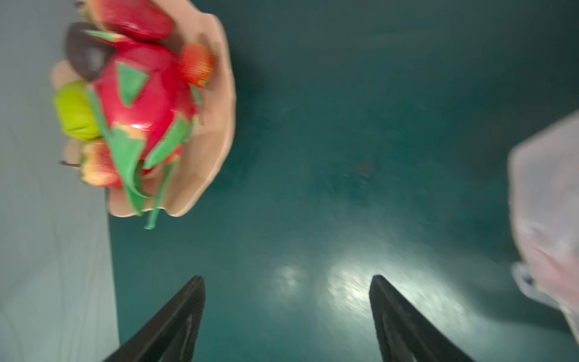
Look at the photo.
**Question:** Given that the yellow-green pear-shaped toy fruit at (79,126) won't move, must the small strawberry at (197,58) go left or right to reach it?
**Answer:** Left

**Question:** Is the small strawberry at (197,58) slimmer than 0.9 in?
**Answer:** No

**Question:** In the image, to move the small strawberry at (197,58) to the yellow-green pear-shaped toy fruit at (79,126), is the direction down or up?
**Answer:** Down

